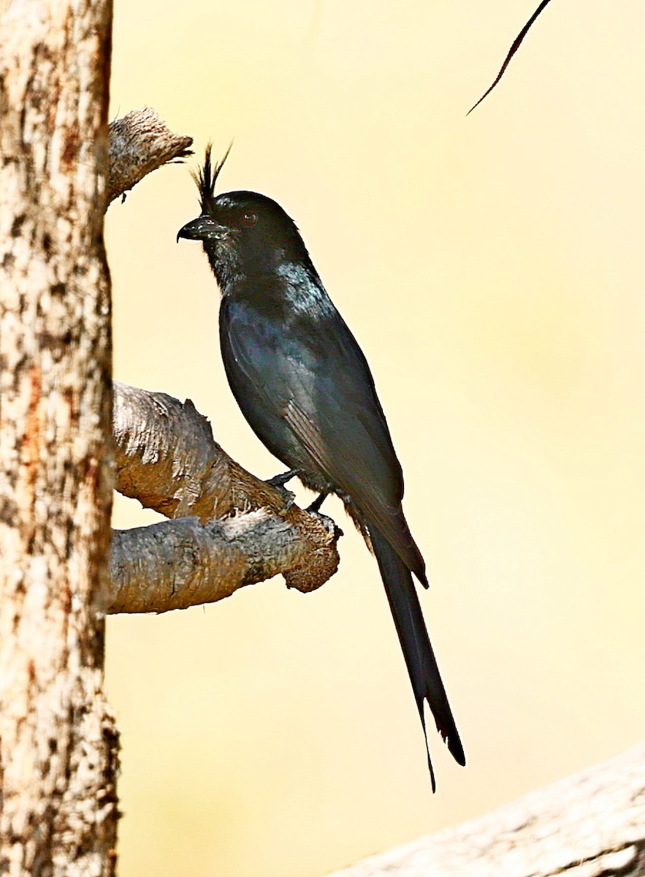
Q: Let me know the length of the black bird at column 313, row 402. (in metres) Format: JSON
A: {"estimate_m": 0.260}
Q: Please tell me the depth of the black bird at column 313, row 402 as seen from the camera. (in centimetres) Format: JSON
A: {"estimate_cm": 70.7}
